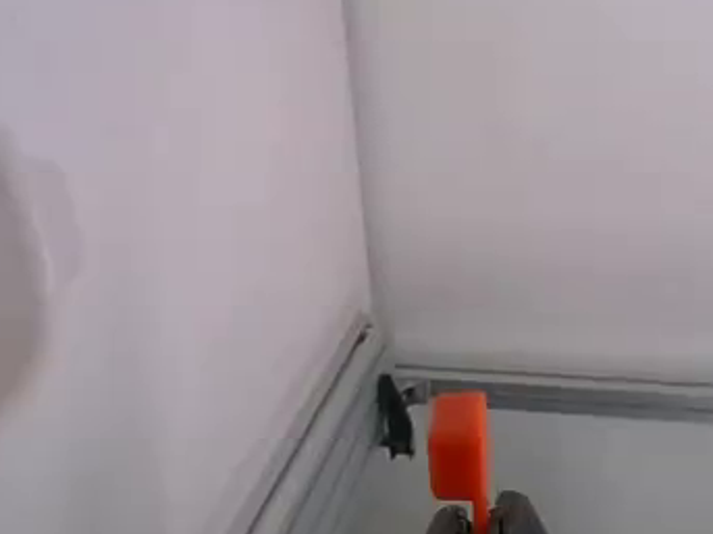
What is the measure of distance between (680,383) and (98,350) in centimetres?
69.7

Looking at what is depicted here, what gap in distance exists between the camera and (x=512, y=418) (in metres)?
1.03

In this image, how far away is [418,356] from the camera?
1042 millimetres

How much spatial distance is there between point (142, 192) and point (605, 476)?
749mm

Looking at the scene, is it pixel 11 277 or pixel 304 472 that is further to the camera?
pixel 304 472

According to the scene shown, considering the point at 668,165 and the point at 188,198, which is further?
the point at 668,165

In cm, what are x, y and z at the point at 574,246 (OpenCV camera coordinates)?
(25.3, -2.4, 92.1)

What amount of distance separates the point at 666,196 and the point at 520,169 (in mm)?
166

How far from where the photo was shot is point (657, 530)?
1.04 metres

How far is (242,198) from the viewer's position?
2.174 feet

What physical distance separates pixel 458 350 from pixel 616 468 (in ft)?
0.85

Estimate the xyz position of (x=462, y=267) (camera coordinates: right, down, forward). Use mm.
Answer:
(129, 0, 974)

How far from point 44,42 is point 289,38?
0.33 m

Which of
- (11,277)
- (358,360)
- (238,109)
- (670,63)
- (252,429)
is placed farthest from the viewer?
(358,360)

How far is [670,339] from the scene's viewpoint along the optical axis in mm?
935

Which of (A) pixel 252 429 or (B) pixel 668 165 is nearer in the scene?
(A) pixel 252 429

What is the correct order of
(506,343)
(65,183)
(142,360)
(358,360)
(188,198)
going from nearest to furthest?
(65,183) → (142,360) → (188,198) → (358,360) → (506,343)

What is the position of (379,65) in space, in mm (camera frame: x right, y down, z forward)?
(26, -223, 900)

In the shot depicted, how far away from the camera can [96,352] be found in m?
0.49

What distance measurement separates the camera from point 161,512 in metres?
0.57

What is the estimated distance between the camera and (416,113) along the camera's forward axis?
2.985ft

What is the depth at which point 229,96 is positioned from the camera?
2.080 ft

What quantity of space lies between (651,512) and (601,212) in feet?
1.39
